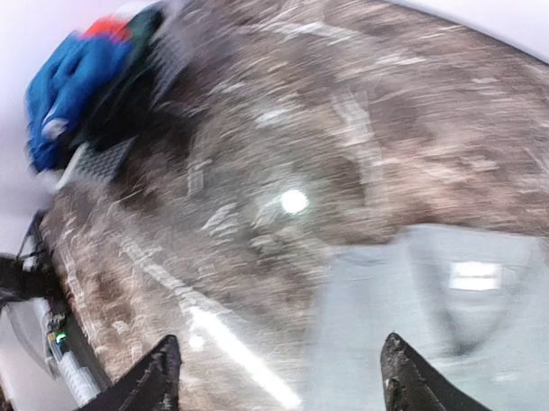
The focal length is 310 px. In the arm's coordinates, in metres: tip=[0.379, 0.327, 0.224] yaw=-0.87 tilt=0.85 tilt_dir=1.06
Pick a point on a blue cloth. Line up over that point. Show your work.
Blue cloth: at (81, 64)
Where the gripper would land: (361, 314)
Gap right in the image: about -0.308 m
Gap up in the image: about 0.297 m
Image right, in the arm's axes = (cos(yaw), sin(yaw)) = (cos(-0.87), sin(-0.87)) = (0.645, -0.764)
Image up, in the arm's axes = (-sin(yaw), cos(yaw)) = (0.764, 0.645)
Move = gap right * image right + gap up * image up = -0.308 * (0.645, -0.764) + 0.297 * (0.764, 0.645) = (0.028, 0.427) m
Goal = tip + move = (0.379, 0.327) + (0.028, 0.427) = (0.407, 0.754) m
Length of the move = sqrt(0.028^2 + 0.427^2) = 0.428 m
Lined up already (within 0.02 m)? 0.428 >= 0.02, so no
